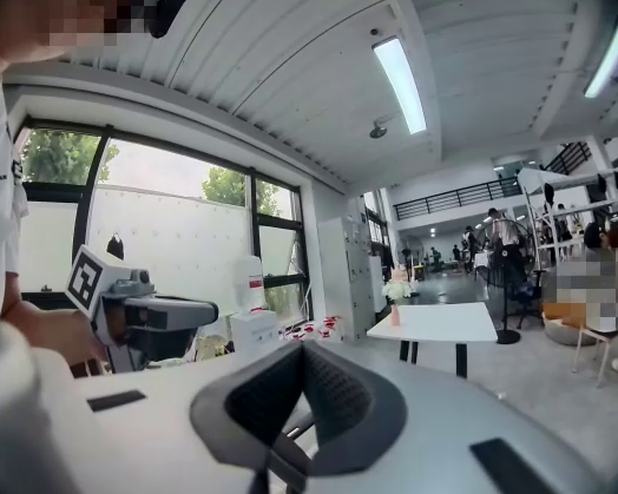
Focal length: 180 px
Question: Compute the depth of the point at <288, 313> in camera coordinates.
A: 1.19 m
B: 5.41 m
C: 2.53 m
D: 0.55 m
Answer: C: 2.53 m

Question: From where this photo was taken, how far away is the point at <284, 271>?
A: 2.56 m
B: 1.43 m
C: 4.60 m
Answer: A: 2.56 m

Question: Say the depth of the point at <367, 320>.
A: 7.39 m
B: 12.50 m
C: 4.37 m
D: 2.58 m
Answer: D: 2.58 m

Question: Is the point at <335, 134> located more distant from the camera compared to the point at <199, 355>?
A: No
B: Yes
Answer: B: Yes

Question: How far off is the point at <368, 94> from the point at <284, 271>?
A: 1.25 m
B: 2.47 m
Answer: B: 2.47 m

